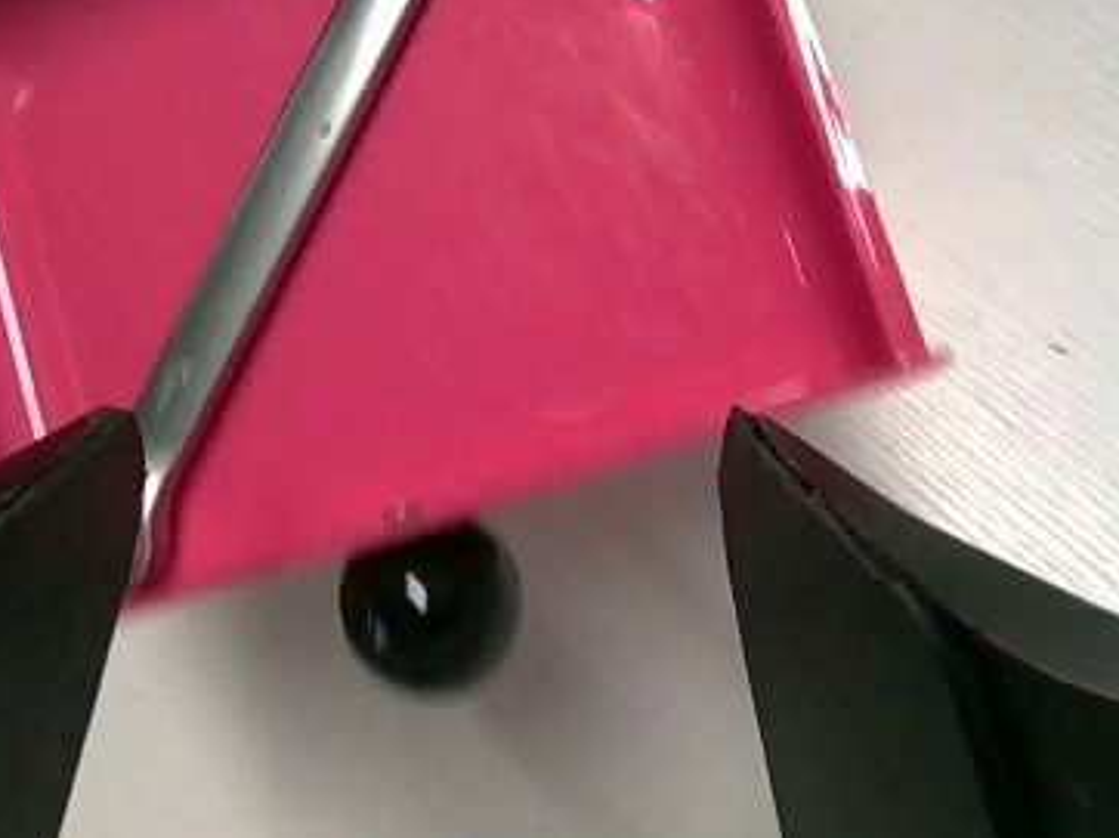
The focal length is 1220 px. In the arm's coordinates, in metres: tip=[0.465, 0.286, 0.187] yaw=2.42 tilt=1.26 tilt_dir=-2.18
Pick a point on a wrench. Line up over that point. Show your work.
Wrench: at (341, 72)
Going straight down, the gripper lands at: (661, 597)
Error right in the picture ≈ -0.028 m
Error up in the picture ≈ 0.073 m
Picture right, in the arm's axes = (cos(yaw), sin(yaw)) = (cos(2.42), sin(2.42)) = (-0.751, 0.661)
Picture up, in the arm's axes = (-sin(yaw), cos(yaw)) = (-0.661, -0.751)
Move = error right × picture right + error up × picture up = -0.028 × (-0.751, 0.661) + 0.073 × (-0.661, -0.751) = (-0.027, -0.073) m
Goal = tip + move = (0.465, 0.286) + (-0.027, -0.073) = (0.438, 0.213) m
Distance to move = √((-0.027)² + (-0.073)²) = 0.078 m
Lined up already (within 0.02 m)? 0.078 ≥ 0.02, so no
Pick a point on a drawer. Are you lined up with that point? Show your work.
Drawer: at (666, 103)
Going straight down, the gripper lands at: (661, 597)
Error right in the picture ≈ 0.026 m
Error up in the picture ≈ 0.063 m
Picture right, in the arm's axes = (cos(yaw), sin(yaw)) = (cos(2.42), sin(2.42)) = (-0.751, 0.661)
Picture up, in the arm's axes = (-sin(yaw), cos(yaw)) = (-0.661, -0.751)
Move = error right × picture right + error up × picture up = 0.026 × (-0.751, 0.661) + 0.063 × (-0.661, -0.751) = (-0.061, -0.030) m
Goal = tip + move = (0.465, 0.286) + (-0.061, -0.030) = (0.404, 0.256) m
Distance to move = √((-0.061)² + (-0.030)²) = 0.068 m
Lined up (within 0.02 m)? 0.068 ≥ 0.02, so no
